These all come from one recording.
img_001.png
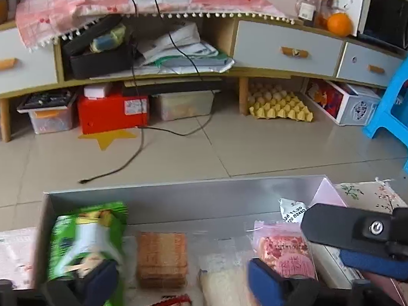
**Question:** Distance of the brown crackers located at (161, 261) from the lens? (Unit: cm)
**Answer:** 19.4 cm

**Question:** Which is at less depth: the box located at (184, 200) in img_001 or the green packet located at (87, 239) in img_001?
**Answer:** the green packet

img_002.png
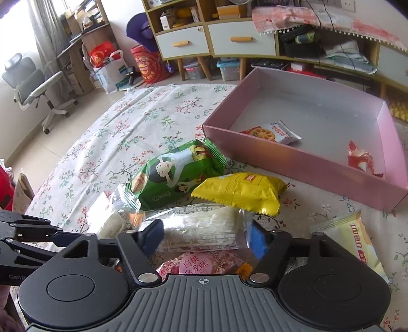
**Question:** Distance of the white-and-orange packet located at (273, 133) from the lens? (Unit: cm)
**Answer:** 22.5 cm

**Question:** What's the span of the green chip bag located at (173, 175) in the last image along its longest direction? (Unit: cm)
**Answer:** 9.6 cm

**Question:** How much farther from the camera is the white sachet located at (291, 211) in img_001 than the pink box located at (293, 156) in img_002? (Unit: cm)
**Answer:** 6.1 cm

